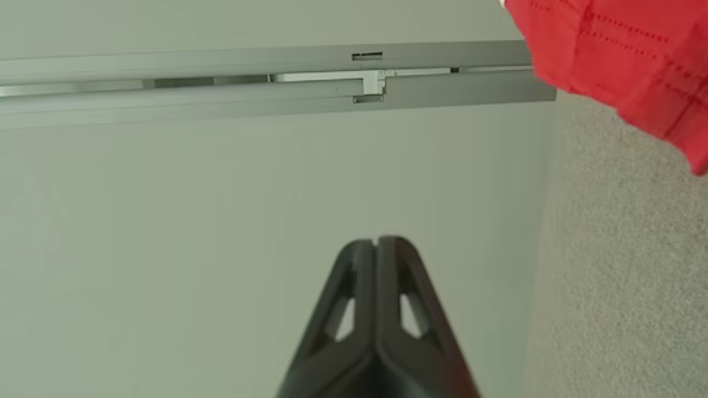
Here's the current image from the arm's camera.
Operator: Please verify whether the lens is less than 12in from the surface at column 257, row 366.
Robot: No.
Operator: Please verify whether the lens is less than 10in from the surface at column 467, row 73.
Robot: No.
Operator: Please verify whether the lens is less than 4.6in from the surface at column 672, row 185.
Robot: No.
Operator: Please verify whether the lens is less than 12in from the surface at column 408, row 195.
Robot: No.
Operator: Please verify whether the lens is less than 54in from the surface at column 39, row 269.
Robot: Yes.
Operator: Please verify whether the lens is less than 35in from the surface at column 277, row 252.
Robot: Yes.
